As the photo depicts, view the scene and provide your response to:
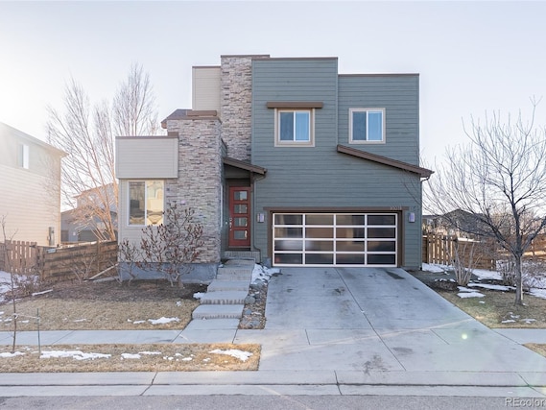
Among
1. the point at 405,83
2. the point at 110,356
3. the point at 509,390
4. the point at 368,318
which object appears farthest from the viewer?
the point at 405,83

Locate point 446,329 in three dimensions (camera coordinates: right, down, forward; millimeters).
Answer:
(3514, 2527, 7960)

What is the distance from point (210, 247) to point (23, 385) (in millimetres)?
7088

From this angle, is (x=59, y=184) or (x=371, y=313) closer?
(x=371, y=313)

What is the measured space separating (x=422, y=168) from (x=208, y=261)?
822cm

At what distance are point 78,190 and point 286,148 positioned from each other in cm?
1012

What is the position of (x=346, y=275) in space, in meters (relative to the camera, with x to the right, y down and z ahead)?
(2.48, 2.36, 13.12)

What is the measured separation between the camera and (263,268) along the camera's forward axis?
1364 centimetres

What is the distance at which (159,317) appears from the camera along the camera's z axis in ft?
28.4

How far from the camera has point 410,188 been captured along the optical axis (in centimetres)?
1453

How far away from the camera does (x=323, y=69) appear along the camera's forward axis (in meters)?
14.8

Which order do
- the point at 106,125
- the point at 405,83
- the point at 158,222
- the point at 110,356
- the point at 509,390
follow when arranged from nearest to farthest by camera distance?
the point at 509,390 < the point at 110,356 < the point at 158,222 < the point at 405,83 < the point at 106,125

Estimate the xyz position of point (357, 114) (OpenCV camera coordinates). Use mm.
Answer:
(3273, -3505, 15143)

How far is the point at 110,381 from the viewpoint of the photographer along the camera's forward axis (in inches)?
211

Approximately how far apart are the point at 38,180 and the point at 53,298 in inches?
512

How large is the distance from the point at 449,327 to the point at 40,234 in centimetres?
2098

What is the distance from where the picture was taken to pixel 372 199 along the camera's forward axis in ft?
47.9

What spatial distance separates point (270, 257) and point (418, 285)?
17.4 ft

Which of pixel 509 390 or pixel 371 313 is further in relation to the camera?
pixel 371 313

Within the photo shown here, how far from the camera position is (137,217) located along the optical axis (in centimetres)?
1258

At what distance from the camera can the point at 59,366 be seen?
5845mm

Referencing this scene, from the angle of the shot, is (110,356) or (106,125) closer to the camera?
(110,356)

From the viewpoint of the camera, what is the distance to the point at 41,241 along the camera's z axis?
69.1 feet
